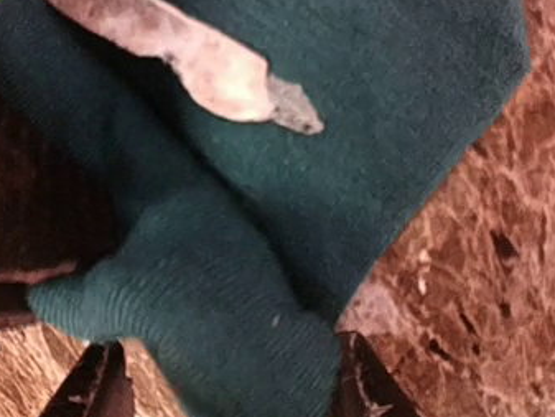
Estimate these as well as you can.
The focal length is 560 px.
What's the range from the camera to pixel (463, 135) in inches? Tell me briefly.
Somewhere near 2.8 in.
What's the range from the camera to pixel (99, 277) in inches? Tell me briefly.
Somewhere near 2.9 in.
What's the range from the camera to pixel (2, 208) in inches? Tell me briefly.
Somewhere near 2.5 in.
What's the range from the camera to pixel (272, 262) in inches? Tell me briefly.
Somewhere near 3.1 in.
